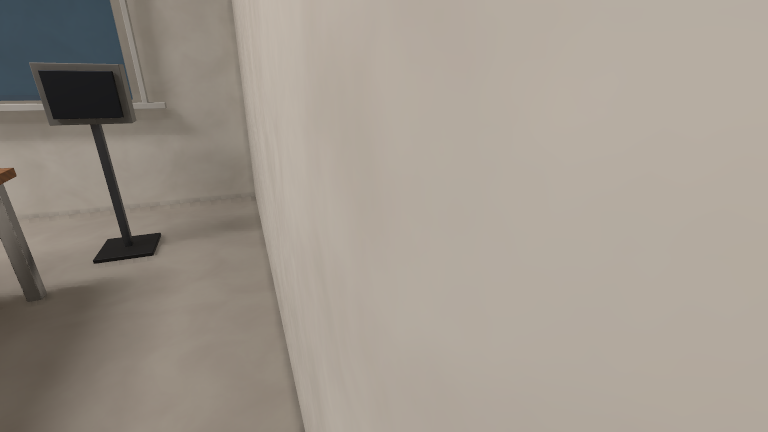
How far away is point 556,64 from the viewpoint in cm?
11.8

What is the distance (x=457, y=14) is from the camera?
0.539ft

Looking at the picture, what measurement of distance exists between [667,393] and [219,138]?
3.890m

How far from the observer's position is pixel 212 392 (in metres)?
1.529

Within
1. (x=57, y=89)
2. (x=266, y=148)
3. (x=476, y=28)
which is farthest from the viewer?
(x=57, y=89)

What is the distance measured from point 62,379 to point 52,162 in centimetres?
240.4

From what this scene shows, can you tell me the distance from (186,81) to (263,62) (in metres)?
2.693

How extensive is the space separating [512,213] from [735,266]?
0.072m

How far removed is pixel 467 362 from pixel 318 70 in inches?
14.54

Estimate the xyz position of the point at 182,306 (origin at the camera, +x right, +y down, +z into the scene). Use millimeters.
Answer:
(-1158, 520, 2067)

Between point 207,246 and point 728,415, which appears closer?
point 728,415

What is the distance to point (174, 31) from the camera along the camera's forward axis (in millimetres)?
3083

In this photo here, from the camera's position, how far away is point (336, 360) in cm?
56.2

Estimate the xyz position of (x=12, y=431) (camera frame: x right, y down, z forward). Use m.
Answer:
(-1.395, 0.809, 1.350)

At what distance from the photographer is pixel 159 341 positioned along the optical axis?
5.914 ft

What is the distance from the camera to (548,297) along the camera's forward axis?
0.134m

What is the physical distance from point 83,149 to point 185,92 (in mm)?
992

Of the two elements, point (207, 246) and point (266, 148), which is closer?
point (266, 148)

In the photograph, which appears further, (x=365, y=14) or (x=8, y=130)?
(x=8, y=130)

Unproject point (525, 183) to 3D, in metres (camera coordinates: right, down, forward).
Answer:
(0.054, -0.012, 0.138)

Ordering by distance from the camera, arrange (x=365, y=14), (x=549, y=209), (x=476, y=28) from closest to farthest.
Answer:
(x=549, y=209) < (x=476, y=28) < (x=365, y=14)

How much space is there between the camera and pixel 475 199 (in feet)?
0.555

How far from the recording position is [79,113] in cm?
222.7
